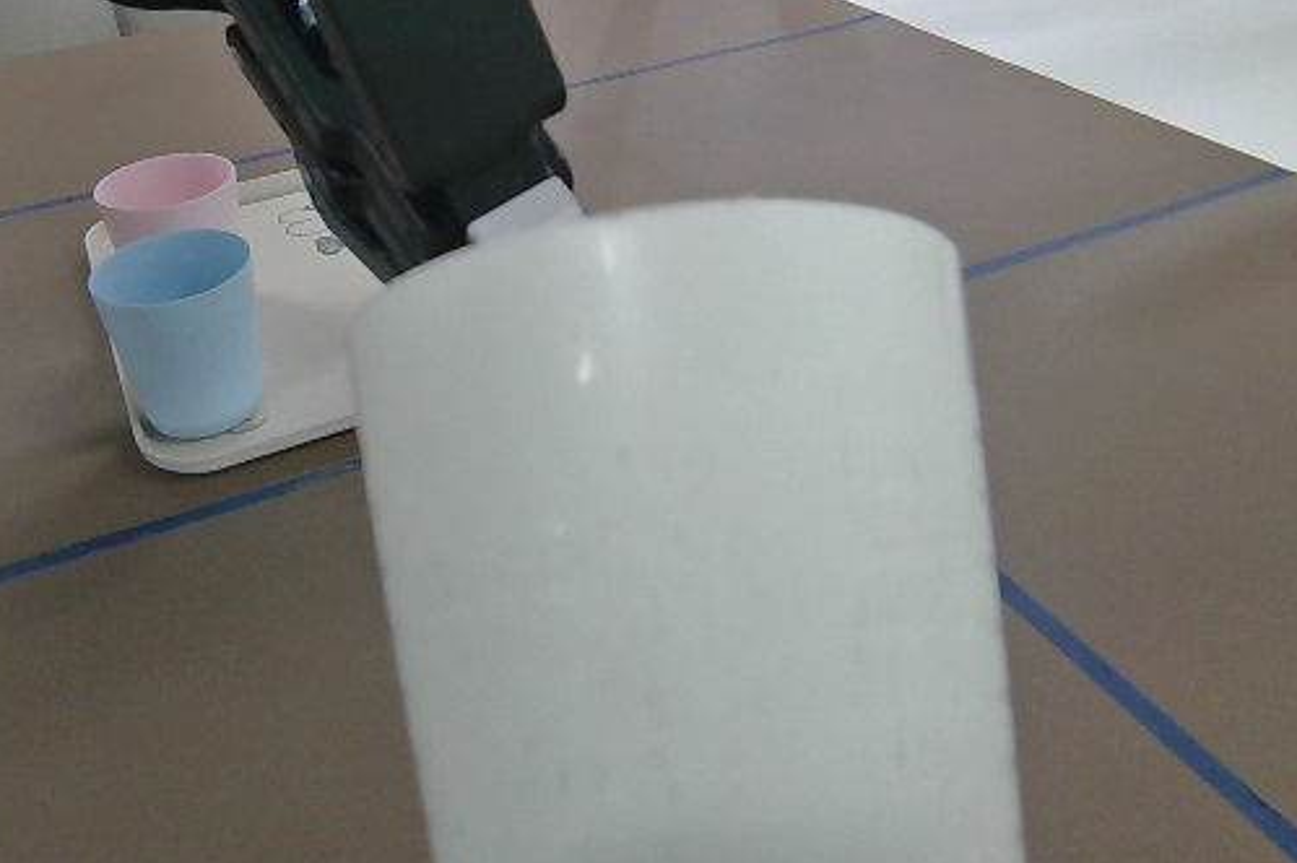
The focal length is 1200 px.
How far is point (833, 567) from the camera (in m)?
0.139
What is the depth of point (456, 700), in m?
0.149
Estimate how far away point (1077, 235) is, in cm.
69.5
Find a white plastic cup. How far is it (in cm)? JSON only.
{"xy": [671, 440], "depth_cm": 13.8}
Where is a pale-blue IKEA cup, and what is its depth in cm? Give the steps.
Position in the image: (196, 362)
Endpoints: (166, 235), (191, 436)
Size in pixels = √((191 - 166)² + (436 - 235)²) = 203 px
Physical size ≈ 10.4 cm
Depth = focal length · physical size / size in pixels = 1200 · 10.4 / 203 = 61.5 cm
